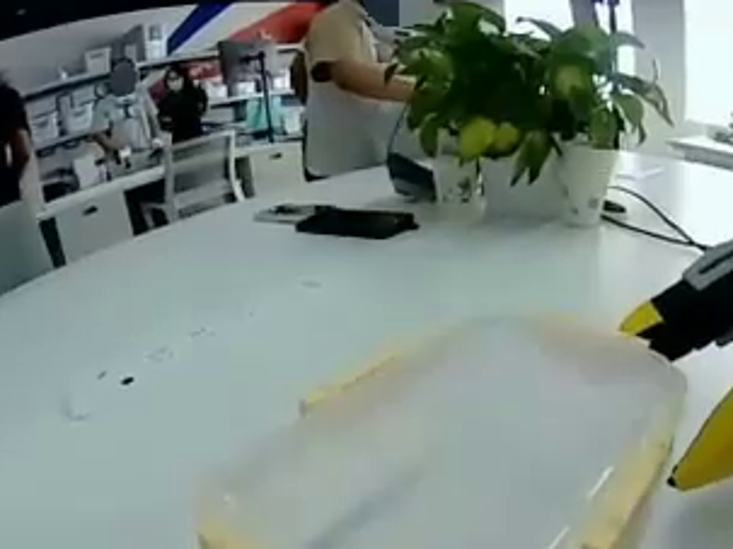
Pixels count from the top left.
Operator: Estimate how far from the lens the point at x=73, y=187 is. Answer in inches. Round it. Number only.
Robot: 184
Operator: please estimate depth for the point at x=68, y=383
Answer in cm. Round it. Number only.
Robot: 38
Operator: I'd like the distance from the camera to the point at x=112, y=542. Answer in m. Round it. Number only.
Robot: 0.21
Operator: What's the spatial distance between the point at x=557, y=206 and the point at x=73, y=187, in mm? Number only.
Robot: 5251
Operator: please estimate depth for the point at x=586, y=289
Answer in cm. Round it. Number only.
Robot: 45
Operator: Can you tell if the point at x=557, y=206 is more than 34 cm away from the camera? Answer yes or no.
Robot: yes
